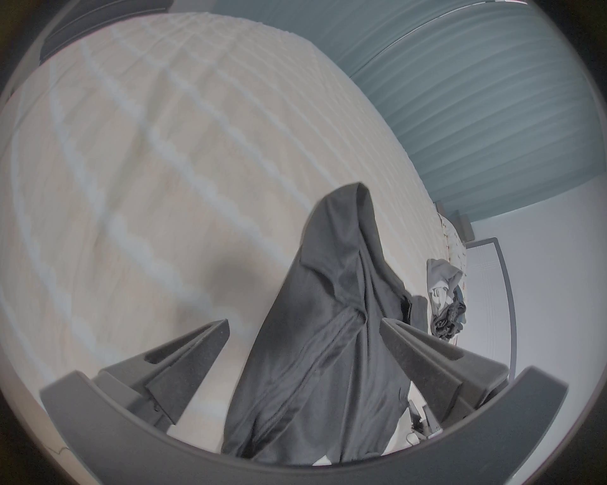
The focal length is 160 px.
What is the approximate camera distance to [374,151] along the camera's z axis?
1.404 ft

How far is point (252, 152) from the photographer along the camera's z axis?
0.169 m

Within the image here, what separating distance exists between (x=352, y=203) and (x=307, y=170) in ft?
0.254

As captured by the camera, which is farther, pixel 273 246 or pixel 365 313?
pixel 365 313

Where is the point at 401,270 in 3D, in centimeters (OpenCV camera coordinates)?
(22.3, 6.4, 33.5)

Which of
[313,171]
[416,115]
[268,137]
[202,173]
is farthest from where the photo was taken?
[416,115]

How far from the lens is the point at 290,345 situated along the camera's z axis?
137 mm

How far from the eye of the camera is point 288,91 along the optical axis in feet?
0.813

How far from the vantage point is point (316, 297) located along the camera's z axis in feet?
0.556

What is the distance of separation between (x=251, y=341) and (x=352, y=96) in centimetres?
85.3

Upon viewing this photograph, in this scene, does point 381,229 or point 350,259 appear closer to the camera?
point 350,259

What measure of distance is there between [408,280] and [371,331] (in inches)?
8.39

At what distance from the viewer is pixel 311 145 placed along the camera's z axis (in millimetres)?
240

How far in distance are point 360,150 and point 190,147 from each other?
0.368 meters

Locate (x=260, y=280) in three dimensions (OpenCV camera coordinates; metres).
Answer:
(-0.038, 0.035, 0.143)

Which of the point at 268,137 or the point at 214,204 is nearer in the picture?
the point at 214,204

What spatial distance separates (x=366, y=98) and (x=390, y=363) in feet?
3.920

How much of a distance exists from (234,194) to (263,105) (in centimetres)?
16.7

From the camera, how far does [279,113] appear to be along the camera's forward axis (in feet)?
0.698

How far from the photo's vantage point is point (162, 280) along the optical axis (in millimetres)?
95

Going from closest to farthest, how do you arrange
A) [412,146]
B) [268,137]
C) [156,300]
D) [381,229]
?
1. [156,300]
2. [268,137]
3. [381,229]
4. [412,146]

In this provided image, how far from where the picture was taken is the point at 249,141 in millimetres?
169

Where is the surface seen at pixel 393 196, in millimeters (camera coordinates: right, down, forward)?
(257, -129, 419)
